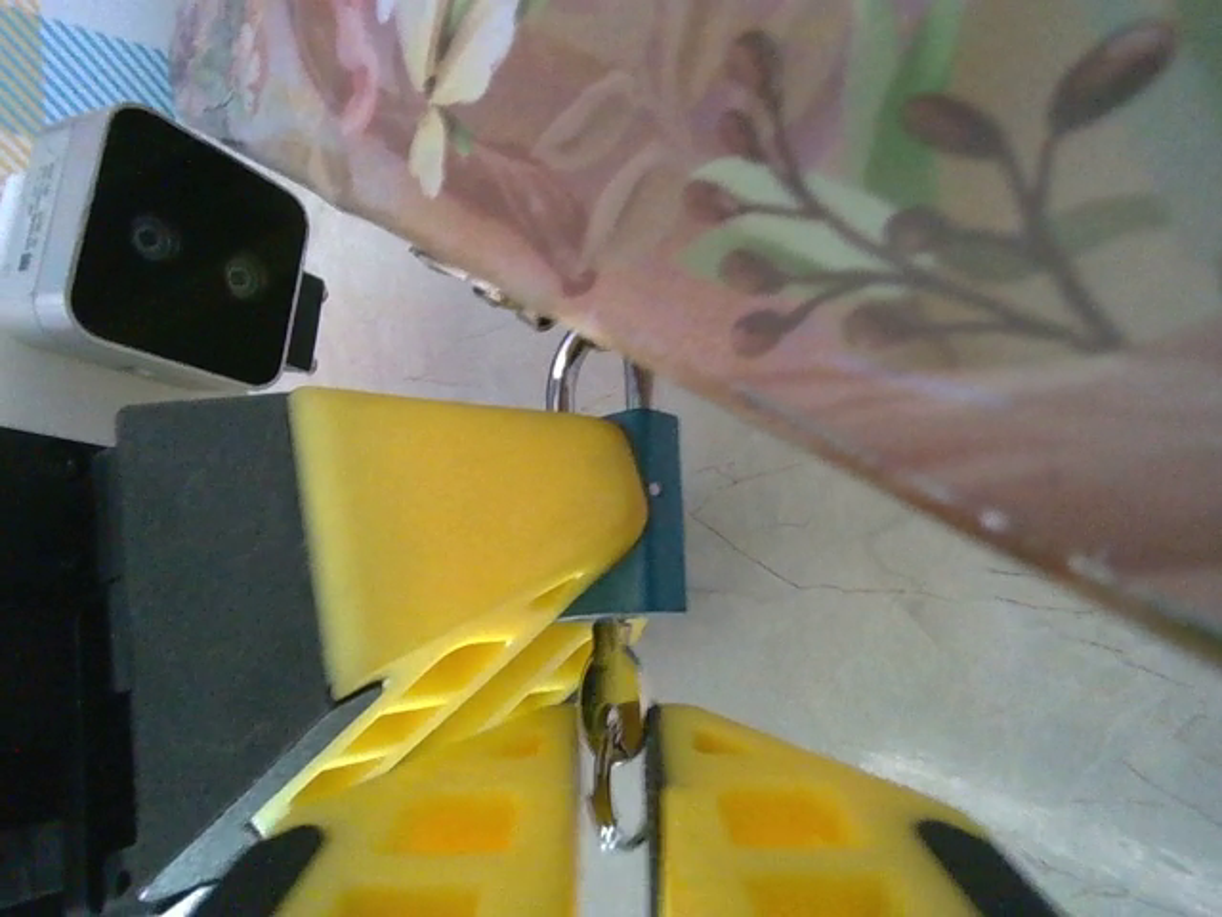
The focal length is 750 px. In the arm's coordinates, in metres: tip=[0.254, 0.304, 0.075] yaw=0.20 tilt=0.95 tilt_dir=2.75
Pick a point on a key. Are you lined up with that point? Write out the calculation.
Key: at (613, 694)
Where the gripper would land if lowered vertically: (638, 736)
Offset right in the picture: about -0.004 m
Offset up in the picture: about 0.004 m
Picture right, in the arm's axes = (cos(yaw), sin(yaw)) = (cos(0.20), sin(0.20)) = (0.980, 0.199)
Picture up, in the arm's axes = (-sin(yaw), cos(yaw)) = (-0.199, 0.980)
Move = offset right * picture right + offset up * picture up = -0.004 * (0.980, 0.199) + 0.004 * (-0.199, 0.980) = (-0.005, 0.003) m
Goal = tip + move = (0.254, 0.304) + (-0.005, 0.003) = (0.249, 0.307) m
Distance to move = sqrt((-0.005)^2 + 0.003^2) = 0.006 m
Lined up (within 0.02 m)? 0.006 < 0.02, so yes
